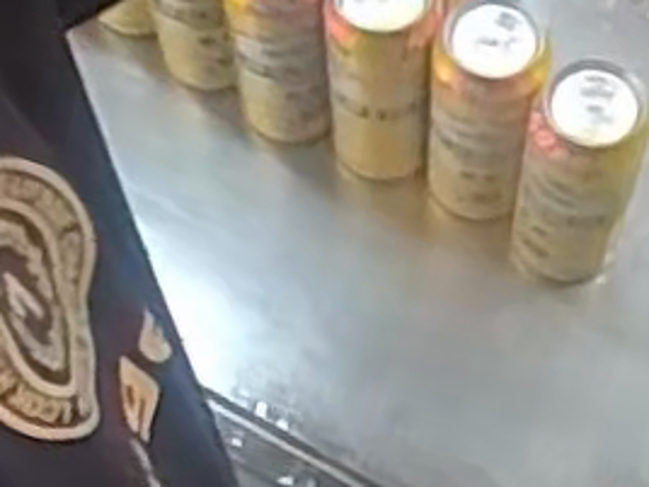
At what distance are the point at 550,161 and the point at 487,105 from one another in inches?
1.95

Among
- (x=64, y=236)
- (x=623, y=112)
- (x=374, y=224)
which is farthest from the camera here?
(x=374, y=224)

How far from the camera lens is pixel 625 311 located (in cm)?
90.2

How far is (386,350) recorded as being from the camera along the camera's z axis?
0.892 m

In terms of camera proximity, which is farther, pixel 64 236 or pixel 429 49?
pixel 429 49

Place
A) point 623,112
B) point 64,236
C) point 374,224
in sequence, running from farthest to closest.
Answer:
point 374,224 → point 623,112 → point 64,236

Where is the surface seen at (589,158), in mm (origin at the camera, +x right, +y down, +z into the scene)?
(140, -45, 754)

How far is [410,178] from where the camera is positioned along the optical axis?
93.1cm

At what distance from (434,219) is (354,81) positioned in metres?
0.138

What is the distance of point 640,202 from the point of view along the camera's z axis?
922 mm

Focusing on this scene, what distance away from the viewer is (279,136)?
0.948 metres

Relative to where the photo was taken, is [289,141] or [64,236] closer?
[64,236]

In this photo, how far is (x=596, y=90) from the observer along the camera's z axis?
0.764m

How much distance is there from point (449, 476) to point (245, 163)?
246mm

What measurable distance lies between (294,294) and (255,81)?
13.4 cm

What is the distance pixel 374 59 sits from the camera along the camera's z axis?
81.6cm

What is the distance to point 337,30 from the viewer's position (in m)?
0.806

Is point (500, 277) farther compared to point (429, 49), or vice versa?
point (500, 277)

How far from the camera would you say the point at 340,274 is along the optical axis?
2.993 ft

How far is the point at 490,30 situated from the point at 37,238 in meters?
0.527

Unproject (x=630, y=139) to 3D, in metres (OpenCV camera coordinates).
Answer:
(0.162, -0.055, 0.752)

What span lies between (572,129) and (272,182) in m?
0.243

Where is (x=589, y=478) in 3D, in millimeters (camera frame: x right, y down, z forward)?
(159, 140, 845)
